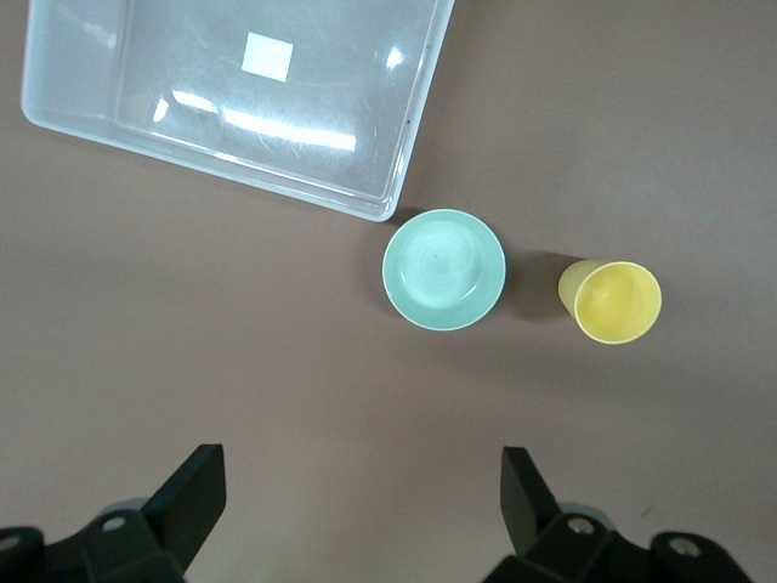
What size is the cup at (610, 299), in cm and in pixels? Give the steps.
Physical size ≈ 8.3 cm
Endpoints: (610, 261), (610, 343)
Apparent size = 343 − 261 = 82 px
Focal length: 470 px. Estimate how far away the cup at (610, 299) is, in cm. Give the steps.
Depth = focal length × physical size ÷ apparent size = 470 × 8.3 ÷ 82 = 47.6 cm
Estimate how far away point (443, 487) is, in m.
0.560
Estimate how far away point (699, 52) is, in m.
0.449
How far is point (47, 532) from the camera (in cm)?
59.3
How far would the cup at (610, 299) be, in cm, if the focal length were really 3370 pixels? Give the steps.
Depth = focal length × physical size ÷ apparent size = 3370 × 8.3 ÷ 82 = 341.1 cm
